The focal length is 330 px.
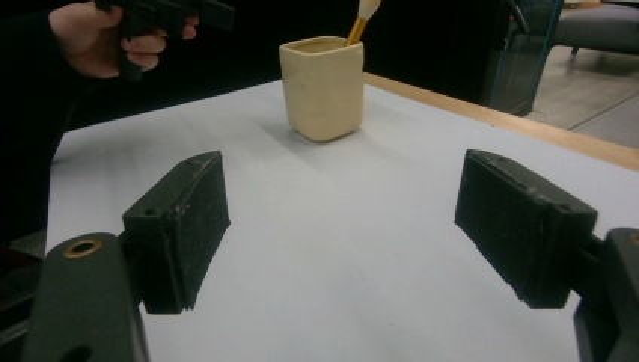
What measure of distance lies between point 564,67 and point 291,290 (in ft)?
11.842

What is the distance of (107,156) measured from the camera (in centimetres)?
43.3

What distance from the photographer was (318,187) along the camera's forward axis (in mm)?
337

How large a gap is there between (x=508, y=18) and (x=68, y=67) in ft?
5.295

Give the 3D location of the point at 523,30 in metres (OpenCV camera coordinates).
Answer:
(0.880, -0.644, 1.397)

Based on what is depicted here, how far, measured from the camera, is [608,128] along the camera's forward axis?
184.8cm

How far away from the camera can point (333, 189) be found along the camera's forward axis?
1.092 ft

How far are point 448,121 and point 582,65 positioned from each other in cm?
340.8

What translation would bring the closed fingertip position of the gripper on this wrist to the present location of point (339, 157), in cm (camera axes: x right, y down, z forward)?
(1.6, -3.4, 27.5)

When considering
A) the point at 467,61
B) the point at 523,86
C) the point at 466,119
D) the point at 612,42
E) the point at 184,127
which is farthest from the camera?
the point at 612,42

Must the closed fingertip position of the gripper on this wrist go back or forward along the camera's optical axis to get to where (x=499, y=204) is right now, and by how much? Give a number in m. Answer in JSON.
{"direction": "back", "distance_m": 0.026}

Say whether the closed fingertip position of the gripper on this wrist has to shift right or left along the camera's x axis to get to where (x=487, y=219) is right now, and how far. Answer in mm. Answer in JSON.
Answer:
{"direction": "right", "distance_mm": 38}

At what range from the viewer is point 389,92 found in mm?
563

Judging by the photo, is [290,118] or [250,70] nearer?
[290,118]

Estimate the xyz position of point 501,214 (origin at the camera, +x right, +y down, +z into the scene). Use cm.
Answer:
(4.8, 0.9, 8.6)

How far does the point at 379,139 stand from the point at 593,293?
0.357m

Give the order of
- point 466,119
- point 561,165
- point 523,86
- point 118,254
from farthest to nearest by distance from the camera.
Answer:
point 523,86 > point 466,119 > point 561,165 > point 118,254

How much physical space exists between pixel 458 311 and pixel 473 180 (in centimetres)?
14.6

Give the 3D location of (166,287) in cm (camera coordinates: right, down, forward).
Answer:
(-3.5, 2.4, 7.4)

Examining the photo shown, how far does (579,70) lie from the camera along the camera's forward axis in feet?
9.178

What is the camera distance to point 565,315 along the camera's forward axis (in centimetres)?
19.9

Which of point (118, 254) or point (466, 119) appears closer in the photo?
point (118, 254)

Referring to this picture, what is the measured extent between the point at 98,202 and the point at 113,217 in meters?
0.041

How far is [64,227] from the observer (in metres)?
0.313

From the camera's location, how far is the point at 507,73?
160.3cm

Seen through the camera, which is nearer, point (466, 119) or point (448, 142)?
point (448, 142)

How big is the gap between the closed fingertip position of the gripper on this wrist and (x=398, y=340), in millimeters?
127
